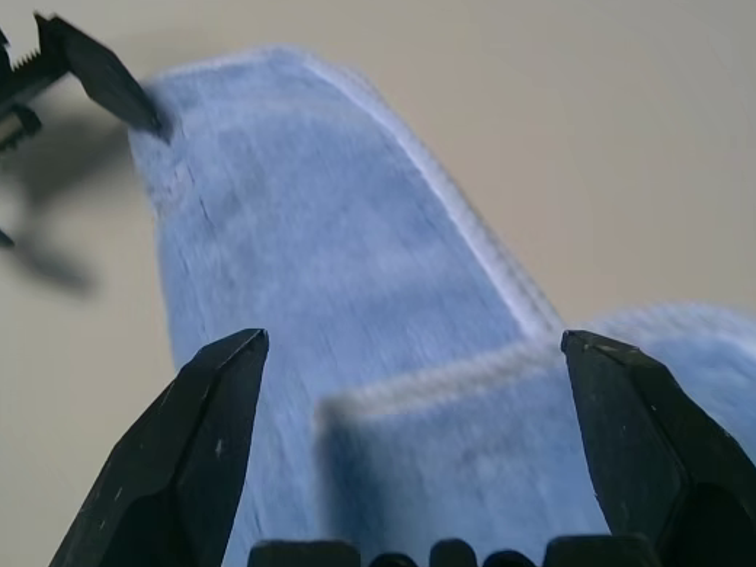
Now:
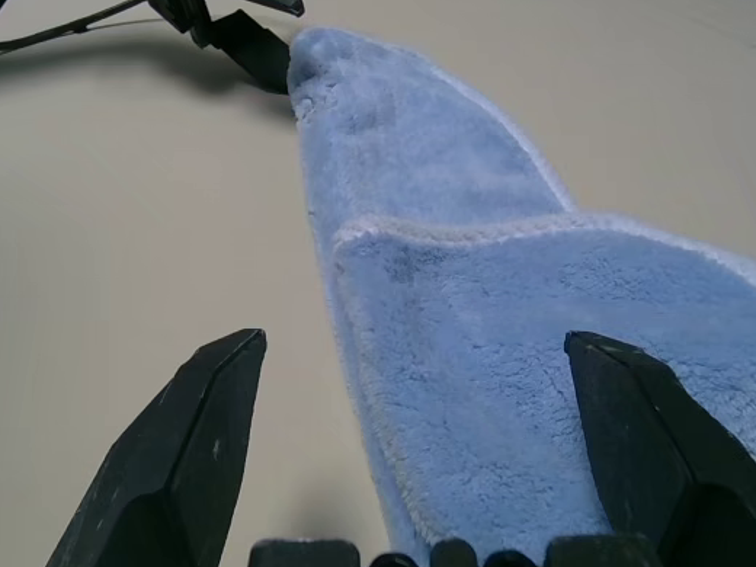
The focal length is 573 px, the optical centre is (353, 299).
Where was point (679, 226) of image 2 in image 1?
[664, 271]
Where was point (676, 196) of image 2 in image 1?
[656, 209]
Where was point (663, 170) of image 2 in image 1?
[634, 156]
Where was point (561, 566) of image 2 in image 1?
on the gripper
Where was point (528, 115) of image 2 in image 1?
[442, 102]
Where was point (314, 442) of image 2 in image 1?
out of view
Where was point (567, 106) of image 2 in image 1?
[494, 63]
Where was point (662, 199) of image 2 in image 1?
[636, 221]
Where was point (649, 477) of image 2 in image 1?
on the gripper
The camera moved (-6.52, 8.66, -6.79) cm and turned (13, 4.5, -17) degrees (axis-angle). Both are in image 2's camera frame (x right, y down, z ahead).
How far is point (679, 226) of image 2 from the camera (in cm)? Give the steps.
In image 1: (664, 271)
Lens distortion: small
With the camera's turn undone = (664, 271) rotated by (-13, -4.5, 17) degrees = (593, 485)
Parallax in y = 485 - 226 = 259 px
Pixels from centre = 485 - 299 = 186 px
Depth = (focal length * move down - pixels from centre * move ahead) / parallax = (573 * 8.66 - 186 * (-6.79)) / 259 = (4962.18 - (-1262.94)) / 259 = 6225.12 / 259 = 24.0 cm
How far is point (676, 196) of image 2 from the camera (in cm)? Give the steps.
In image 1: (656, 209)
Lens distortion: small
With the camera's turn undone = (656, 209) rotated by (-13, -4.5, 17) degrees = (597, 422)
Parallax in y = 422 - 196 = 226 px
Pixels from centre = 422 - 299 = 123 px
Depth = (focal length * move down - pixels from centre * move ahead) / parallax = (573 * 8.66 - 123 * (-6.79)) / 226 = (4962.18 - (-835.17)) / 226 = 5797.35 / 226 = 25.7 cm
